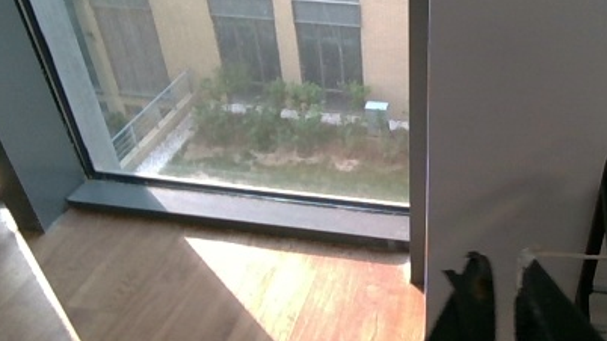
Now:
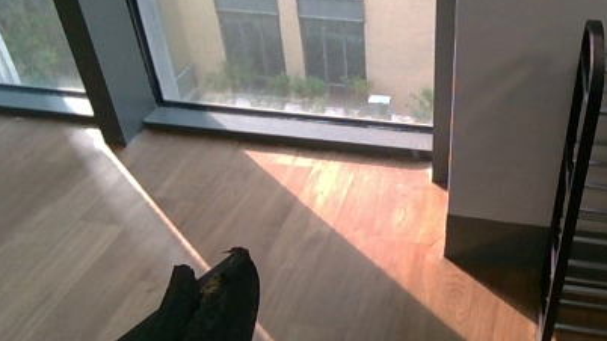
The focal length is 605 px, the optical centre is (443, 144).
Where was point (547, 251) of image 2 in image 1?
hidden
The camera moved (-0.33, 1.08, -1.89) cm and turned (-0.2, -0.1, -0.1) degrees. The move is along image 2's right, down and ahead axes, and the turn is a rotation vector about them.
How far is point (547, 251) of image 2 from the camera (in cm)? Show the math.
In image 1: hidden, so can't triangulate
Depth by eye ≈ 108.6 cm
